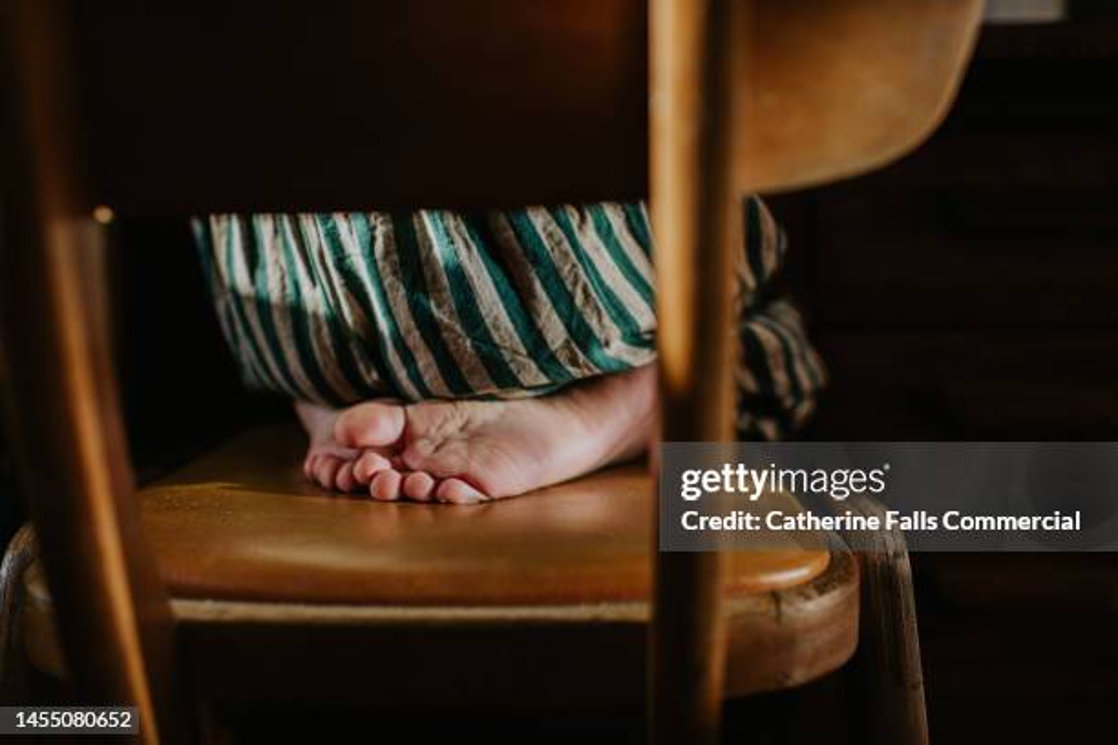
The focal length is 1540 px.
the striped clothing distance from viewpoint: 30 in
